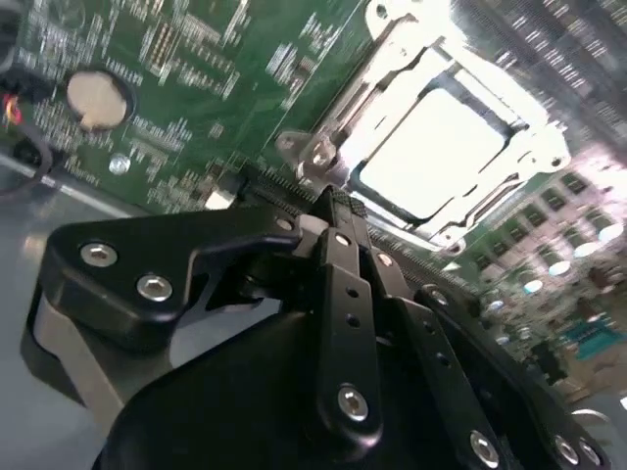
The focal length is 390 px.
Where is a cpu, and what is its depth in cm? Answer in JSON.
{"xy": [447, 148], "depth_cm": 14.9}
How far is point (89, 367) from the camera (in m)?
0.067
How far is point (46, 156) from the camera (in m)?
0.144
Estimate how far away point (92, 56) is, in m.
0.135
